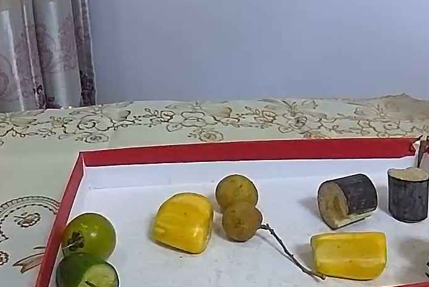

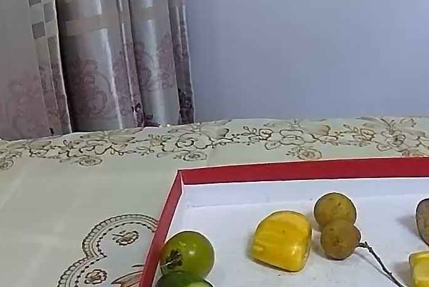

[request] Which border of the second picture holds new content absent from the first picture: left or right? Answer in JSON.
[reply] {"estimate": "left"}
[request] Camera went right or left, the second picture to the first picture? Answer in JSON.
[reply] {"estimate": "right"}
